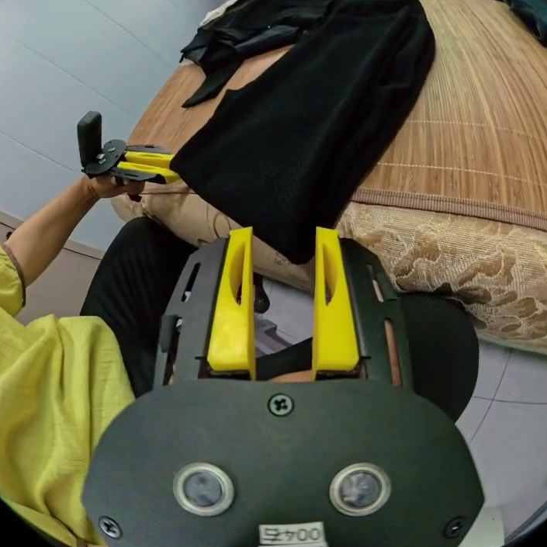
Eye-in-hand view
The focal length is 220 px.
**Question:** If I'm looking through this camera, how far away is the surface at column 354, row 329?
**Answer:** 7.2 centimetres.

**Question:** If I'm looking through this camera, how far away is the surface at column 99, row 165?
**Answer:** 28.5 centimetres.

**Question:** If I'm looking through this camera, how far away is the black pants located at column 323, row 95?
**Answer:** 23.8 centimetres.

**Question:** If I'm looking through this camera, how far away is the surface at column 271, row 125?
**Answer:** 27.5 centimetres.

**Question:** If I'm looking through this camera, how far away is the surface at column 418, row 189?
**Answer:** 18.6 centimetres.

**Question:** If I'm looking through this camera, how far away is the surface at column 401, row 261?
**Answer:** 20.2 centimetres.

